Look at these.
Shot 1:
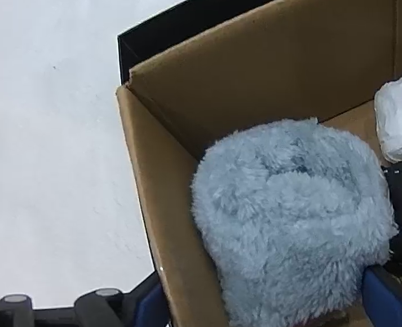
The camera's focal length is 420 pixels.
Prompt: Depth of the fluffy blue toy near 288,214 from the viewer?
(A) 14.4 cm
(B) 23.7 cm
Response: (A) 14.4 cm

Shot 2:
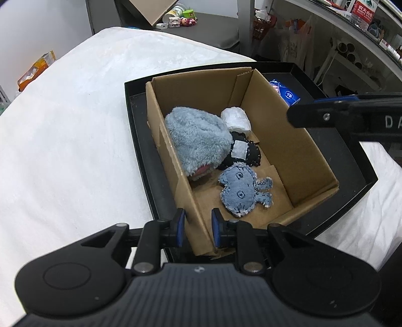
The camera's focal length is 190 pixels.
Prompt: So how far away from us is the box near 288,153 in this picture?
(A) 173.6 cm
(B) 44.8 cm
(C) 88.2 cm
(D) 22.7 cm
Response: (D) 22.7 cm

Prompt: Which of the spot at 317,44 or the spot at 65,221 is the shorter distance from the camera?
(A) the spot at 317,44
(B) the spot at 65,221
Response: (B) the spot at 65,221

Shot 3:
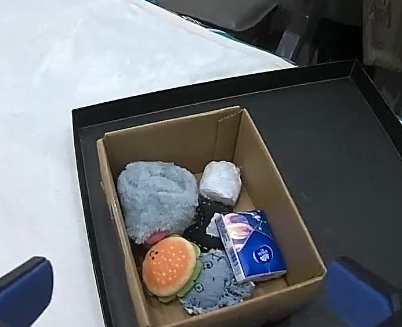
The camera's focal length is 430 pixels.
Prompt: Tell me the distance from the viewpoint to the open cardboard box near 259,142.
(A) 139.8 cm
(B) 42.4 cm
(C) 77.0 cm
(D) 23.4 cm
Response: (B) 42.4 cm

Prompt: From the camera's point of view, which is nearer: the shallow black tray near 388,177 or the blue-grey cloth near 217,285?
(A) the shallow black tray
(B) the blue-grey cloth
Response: (B) the blue-grey cloth

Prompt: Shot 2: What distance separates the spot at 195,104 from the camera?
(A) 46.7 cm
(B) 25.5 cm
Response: (B) 25.5 cm

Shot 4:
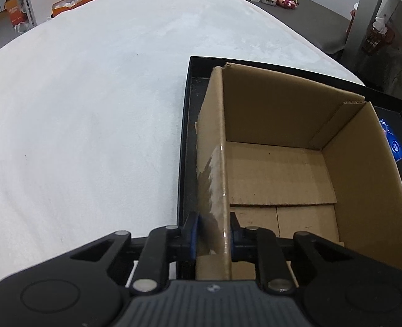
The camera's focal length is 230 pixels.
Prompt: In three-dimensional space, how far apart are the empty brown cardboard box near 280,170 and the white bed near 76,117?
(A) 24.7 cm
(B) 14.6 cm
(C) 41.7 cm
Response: (A) 24.7 cm

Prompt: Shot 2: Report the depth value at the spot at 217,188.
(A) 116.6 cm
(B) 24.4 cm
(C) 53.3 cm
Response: (B) 24.4 cm

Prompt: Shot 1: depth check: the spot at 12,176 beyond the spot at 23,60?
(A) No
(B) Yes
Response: (A) No

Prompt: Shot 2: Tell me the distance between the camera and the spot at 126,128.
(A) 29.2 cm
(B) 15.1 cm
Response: (A) 29.2 cm

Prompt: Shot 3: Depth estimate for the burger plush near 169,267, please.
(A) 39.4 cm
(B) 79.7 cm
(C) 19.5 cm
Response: (A) 39.4 cm

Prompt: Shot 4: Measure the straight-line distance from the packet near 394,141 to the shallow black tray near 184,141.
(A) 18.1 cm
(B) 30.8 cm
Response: (B) 30.8 cm

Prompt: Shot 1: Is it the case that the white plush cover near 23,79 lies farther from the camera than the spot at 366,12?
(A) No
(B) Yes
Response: (B) Yes

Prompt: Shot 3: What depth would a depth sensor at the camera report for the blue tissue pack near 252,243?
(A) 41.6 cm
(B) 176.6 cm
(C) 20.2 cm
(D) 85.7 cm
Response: (A) 41.6 cm

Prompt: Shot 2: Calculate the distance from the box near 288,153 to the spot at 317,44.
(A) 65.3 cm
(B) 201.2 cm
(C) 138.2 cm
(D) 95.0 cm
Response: (A) 65.3 cm

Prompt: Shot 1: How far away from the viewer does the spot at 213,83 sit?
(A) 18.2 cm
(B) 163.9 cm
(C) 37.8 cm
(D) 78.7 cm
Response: (A) 18.2 cm

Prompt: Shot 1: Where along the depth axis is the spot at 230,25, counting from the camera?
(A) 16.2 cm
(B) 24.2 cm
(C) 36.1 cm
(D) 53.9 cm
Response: (A) 16.2 cm

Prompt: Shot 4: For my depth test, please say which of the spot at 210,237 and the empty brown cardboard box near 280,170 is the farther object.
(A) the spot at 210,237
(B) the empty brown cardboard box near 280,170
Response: (B) the empty brown cardboard box near 280,170

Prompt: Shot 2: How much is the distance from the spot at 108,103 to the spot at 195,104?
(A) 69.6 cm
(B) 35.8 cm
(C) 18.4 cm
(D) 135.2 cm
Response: (C) 18.4 cm

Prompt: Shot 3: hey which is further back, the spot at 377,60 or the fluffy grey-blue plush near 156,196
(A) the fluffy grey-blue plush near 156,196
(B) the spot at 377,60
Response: (B) the spot at 377,60

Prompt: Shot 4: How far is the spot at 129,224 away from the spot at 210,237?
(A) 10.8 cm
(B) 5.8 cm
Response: (A) 10.8 cm

